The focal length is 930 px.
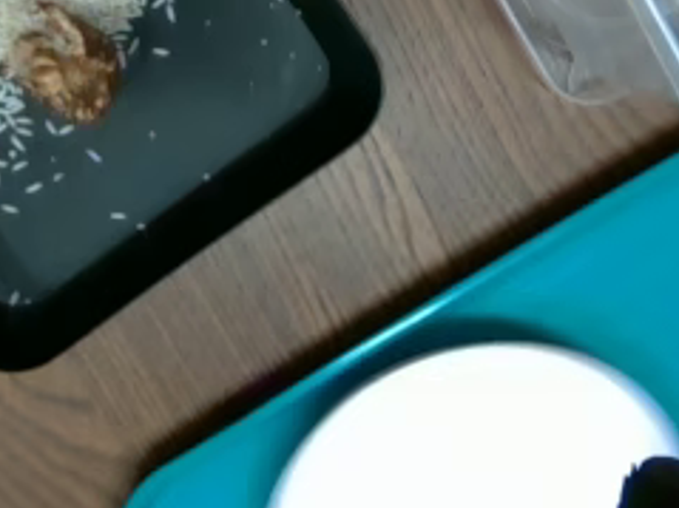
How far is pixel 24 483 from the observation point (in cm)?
38.8

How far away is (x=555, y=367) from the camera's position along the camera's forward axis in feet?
1.39

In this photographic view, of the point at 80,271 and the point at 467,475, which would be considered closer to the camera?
the point at 80,271

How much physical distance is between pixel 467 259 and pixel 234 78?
127 millimetres

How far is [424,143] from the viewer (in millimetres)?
385

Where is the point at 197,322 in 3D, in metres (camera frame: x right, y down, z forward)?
(-0.060, 0.028, 0.385)

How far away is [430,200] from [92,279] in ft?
0.47

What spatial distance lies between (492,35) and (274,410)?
177mm

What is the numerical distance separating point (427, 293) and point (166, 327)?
11.2cm

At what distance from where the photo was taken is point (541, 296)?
1.366ft

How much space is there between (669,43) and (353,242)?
150mm

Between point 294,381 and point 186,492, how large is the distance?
2.66 inches

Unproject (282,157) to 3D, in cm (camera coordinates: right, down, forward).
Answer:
(-2.3, -3.9, 36.7)

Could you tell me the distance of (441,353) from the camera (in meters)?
0.41

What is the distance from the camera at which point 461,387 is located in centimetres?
41.8

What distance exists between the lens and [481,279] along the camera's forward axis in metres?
0.40

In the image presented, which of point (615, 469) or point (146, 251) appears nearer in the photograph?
point (146, 251)

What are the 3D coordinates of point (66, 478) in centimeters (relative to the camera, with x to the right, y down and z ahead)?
(-11.7, 9.6, 39.2)

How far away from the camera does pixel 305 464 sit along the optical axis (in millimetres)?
405

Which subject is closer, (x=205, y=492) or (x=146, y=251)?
(x=146, y=251)

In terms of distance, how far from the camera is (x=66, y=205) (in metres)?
0.36

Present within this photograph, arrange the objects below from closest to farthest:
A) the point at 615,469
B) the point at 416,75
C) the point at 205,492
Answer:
the point at 416,75 < the point at 205,492 < the point at 615,469

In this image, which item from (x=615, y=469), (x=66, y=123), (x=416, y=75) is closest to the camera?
(x=66, y=123)
